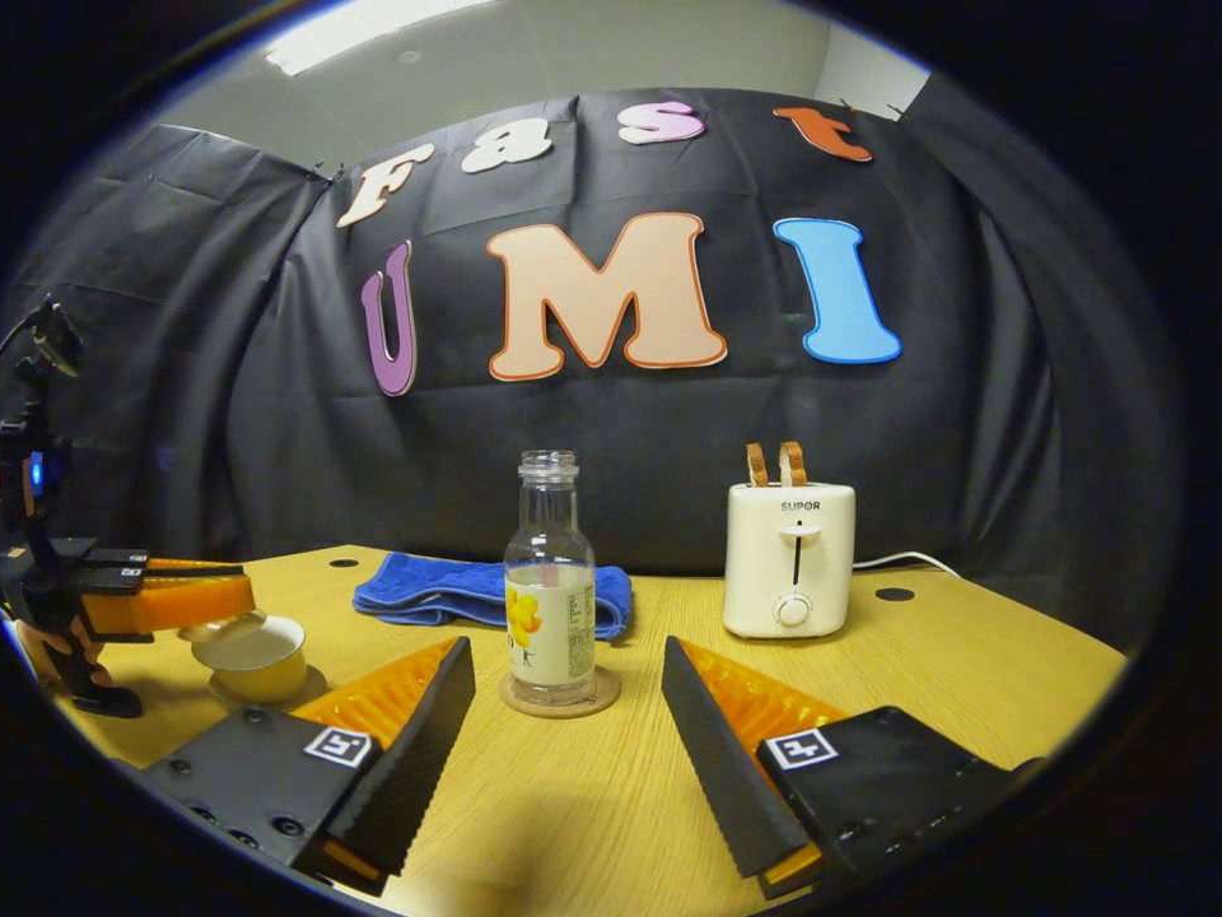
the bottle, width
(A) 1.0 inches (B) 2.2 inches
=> (B)
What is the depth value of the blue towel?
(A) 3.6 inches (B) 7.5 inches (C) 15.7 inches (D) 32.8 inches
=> (C)
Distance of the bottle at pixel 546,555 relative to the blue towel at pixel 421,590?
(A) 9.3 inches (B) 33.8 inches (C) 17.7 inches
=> (A)
